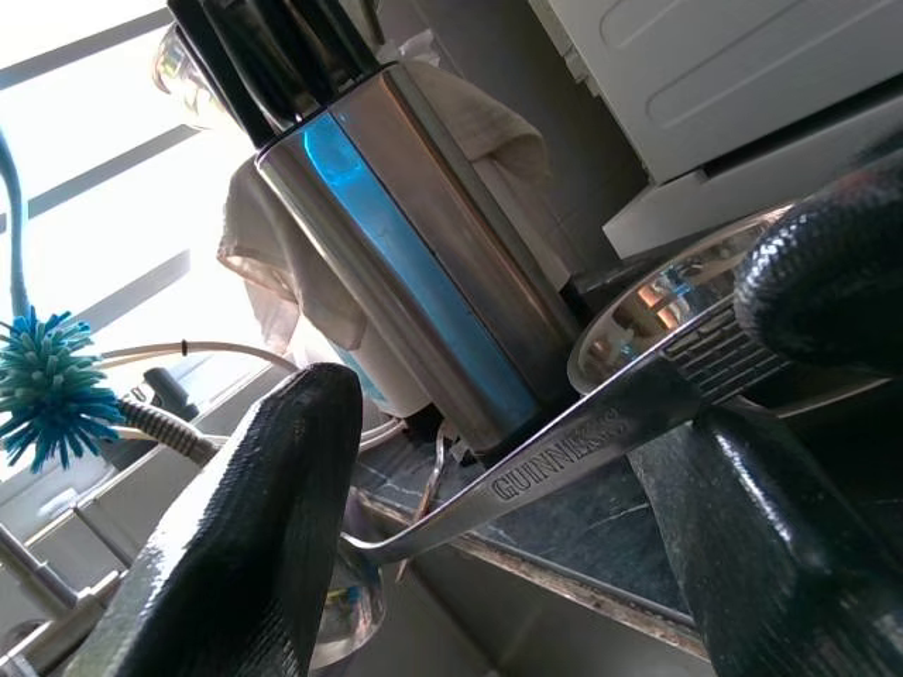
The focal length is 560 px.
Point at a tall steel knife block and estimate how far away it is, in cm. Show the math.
Position in the image: (374, 179)
Endpoints: (367, 312), (505, 217)
Apparent size = √((505 − 367)² + (312 − 217)²) = 168 px
Actual size ≈ 10.8 cm
Distance from the camera = focal length × actual size / apparent size = 560 × 10.8 / 168 = 36.0 cm
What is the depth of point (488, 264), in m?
0.35
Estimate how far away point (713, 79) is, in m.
0.47
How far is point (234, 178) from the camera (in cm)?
41.8
